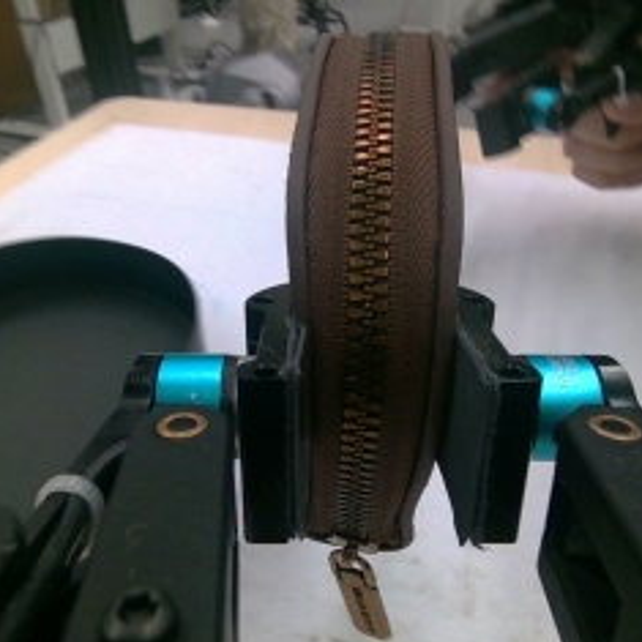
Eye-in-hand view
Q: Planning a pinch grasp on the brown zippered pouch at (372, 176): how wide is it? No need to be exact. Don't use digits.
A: Twenty-four millimetres.
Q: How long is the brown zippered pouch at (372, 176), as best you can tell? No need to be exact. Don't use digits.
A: Eighty-eight millimetres.
